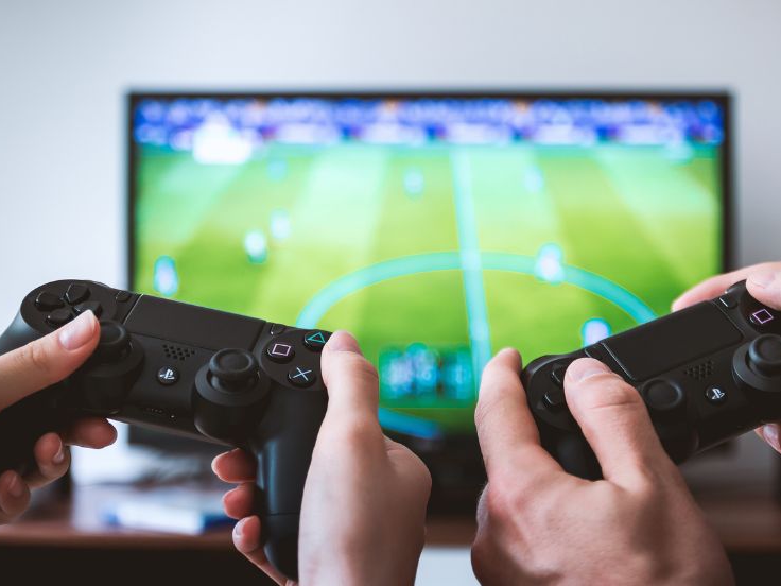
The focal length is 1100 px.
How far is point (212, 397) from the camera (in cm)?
40.5
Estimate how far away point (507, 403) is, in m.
0.402
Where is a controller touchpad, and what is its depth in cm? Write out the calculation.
Location: (672, 341)
Edges: (614, 359), (731, 323)
Size in the image = sqrt((731 - 614)**2 + (359 - 323)**2) = 122 px
True size ~ 4.8 cm
Depth = focal length * true size / size in the image = 1100 * 4.8 / 122 = 43.3 cm
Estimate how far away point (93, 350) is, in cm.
41.4
